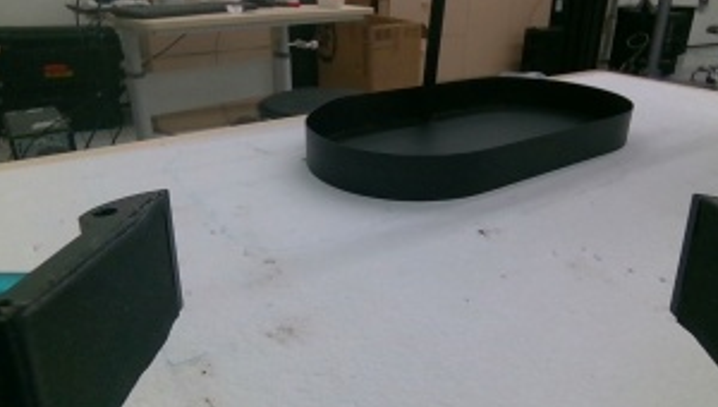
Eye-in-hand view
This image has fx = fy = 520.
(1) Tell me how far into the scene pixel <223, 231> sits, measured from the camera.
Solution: 30.0cm.
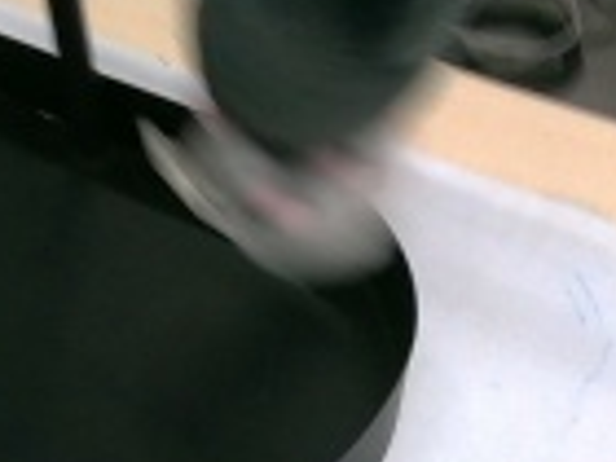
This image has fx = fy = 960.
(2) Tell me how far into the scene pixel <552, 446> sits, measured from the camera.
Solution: 27.1cm.
